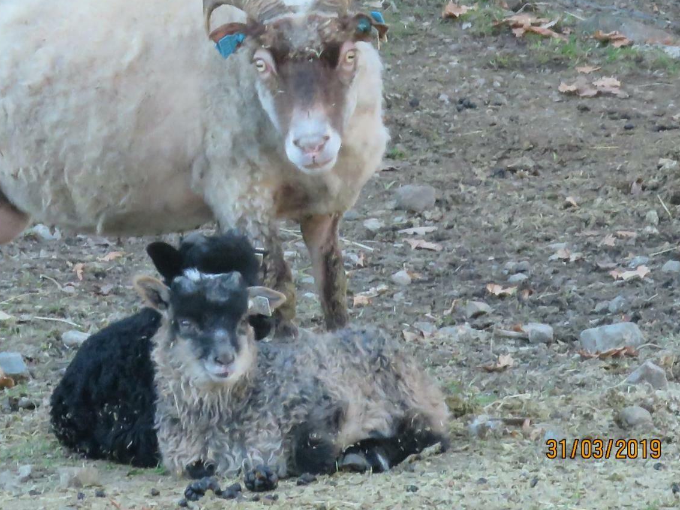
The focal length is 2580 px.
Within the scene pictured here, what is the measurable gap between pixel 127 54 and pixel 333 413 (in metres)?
3.49

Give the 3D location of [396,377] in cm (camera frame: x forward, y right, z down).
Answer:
(1187, 26, 56)

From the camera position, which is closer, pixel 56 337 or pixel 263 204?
pixel 263 204

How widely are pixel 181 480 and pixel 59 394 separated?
1.58 metres

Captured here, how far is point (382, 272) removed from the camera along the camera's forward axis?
19.1 meters

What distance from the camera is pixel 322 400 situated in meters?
11.2

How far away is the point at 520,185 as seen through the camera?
22068 millimetres

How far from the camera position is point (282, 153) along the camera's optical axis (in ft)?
43.3

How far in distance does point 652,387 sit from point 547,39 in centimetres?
1470

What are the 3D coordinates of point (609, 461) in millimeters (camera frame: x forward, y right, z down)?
(10916, 1141, 876)

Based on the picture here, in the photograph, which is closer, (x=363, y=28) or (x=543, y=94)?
(x=363, y=28)

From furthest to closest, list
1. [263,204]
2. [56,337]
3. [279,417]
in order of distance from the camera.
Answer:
[56,337] → [263,204] → [279,417]

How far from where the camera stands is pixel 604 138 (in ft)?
76.4

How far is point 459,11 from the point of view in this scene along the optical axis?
91.7ft

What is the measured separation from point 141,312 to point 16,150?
2.03 metres

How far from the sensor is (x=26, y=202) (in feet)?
48.5

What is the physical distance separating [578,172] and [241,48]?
30.8 ft

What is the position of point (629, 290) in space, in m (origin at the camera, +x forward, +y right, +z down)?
(17.46, 1.96, 0.24)

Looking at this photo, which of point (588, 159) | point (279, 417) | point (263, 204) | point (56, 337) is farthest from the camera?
point (588, 159)

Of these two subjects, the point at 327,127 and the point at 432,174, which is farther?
the point at 432,174

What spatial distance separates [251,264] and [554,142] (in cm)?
1174

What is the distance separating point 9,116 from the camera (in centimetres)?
1428

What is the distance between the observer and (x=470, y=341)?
52.4 ft
